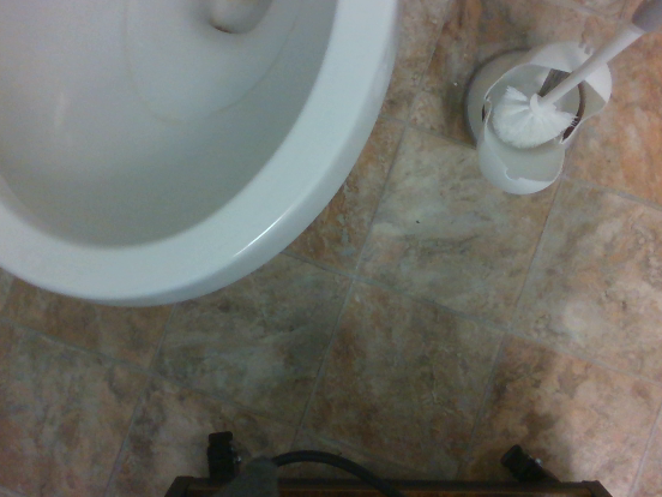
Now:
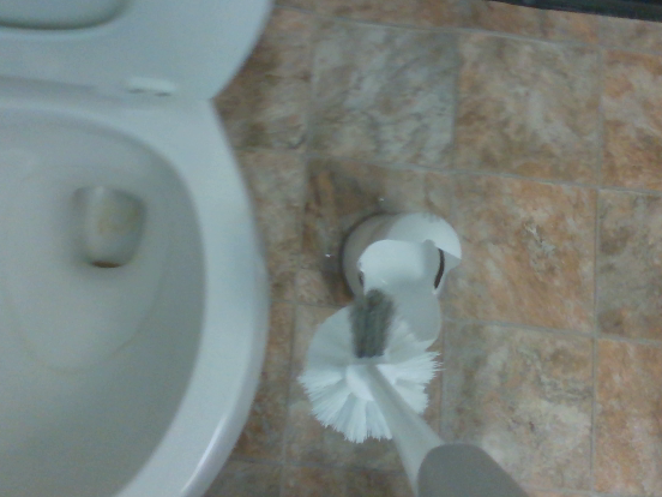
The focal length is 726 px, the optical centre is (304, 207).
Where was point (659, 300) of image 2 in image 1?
out of view
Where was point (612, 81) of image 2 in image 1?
out of view
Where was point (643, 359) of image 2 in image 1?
out of view
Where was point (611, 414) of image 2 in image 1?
out of view
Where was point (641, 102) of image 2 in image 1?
out of view
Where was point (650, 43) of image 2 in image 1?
out of view
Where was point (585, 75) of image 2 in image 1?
out of view
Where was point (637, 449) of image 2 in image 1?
out of view
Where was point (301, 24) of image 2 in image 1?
out of view
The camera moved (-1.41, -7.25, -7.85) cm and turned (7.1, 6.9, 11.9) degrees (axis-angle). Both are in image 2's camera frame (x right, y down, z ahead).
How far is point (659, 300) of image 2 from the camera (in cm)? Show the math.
Same point in image 1: out of view, so can't triangulate
Estimated depth ≈ 98.4 cm
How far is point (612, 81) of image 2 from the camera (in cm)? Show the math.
Same point in image 1: out of view, so can't triangulate
Estimated depth ≈ 100.7 cm
